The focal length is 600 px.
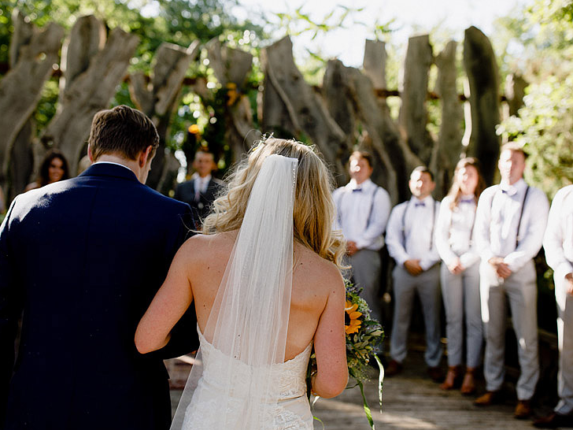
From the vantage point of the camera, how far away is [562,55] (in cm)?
1042

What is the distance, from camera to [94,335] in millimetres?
2009

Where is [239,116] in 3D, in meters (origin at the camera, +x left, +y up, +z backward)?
(0.56, 1.18, -7.22)

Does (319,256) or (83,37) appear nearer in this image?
(319,256)

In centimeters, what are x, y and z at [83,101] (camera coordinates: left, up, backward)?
(234, 131, -683)

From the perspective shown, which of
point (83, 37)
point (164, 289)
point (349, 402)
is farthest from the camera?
point (83, 37)

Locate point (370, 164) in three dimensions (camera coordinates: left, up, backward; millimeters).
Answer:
(-903, 549, -6524)

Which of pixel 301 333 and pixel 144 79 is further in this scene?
pixel 144 79

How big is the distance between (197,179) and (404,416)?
3.42m

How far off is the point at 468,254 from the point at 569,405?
151 centimetres

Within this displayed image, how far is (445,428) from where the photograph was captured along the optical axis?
470 cm

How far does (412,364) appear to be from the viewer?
6734 mm

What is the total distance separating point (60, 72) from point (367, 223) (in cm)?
398

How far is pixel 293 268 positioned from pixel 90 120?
5414 millimetres

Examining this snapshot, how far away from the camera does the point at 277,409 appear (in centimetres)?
208

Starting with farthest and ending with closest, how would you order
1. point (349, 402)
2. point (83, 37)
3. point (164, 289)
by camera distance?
point (83, 37), point (349, 402), point (164, 289)

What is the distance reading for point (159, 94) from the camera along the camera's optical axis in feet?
23.4

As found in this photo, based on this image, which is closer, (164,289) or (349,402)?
(164,289)

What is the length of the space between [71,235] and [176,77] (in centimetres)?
547

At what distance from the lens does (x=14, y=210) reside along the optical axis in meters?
2.10

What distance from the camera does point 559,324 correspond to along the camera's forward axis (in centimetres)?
487

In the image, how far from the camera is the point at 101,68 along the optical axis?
692cm

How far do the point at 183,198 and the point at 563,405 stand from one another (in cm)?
420
